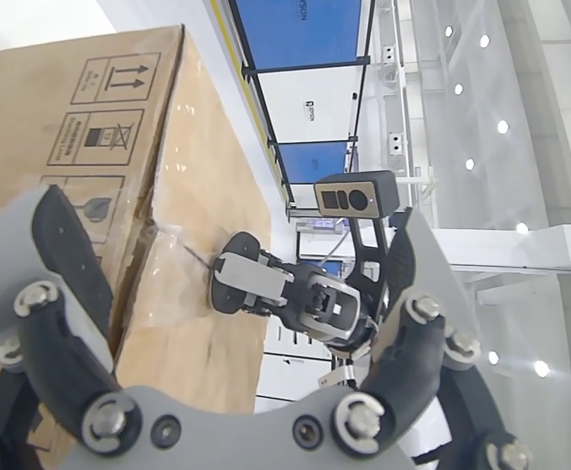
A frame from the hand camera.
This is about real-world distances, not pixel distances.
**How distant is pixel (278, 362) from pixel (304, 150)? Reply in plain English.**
The 3D distance between pixel (304, 150) and pixel (278, 362) comes to 2.350 metres.

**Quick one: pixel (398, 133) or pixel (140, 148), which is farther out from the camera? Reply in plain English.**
Between pixel (140, 148) and pixel (398, 133), the greater distance from the camera belongs to pixel (398, 133).

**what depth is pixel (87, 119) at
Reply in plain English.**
Looking through the camera, pixel (87, 119) is about 0.154 metres away.

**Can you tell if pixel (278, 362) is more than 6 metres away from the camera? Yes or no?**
No

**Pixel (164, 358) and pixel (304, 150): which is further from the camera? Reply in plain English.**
In terms of distance to the camera, between pixel (164, 358) and pixel (304, 150) the larger belongs to pixel (304, 150).

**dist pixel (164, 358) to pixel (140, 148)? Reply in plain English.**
Measured in 3D, the distance from pixel (164, 358) to pixel (140, 148) is 0.109 metres.

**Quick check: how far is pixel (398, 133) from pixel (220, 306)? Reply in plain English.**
As the crow flies, pixel (398, 133) to pixel (220, 306) is 6.692 metres.

